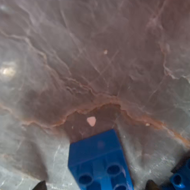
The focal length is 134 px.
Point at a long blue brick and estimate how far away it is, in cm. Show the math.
Pixel: (100, 175)
Edges: (80, 189), (129, 173)
Span in pixels = √((129 − 80)² + (189 − 173)²) = 52 px
True span ≈ 3.0 cm
Depth = focal length × true span / span in pixels = 134 × 3.0 / 52 = 7.7 cm
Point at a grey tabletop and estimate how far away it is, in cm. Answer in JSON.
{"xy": [0, 117], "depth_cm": 7.8}
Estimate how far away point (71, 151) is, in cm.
8.3
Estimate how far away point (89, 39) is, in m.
0.066
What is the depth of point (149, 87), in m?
0.079
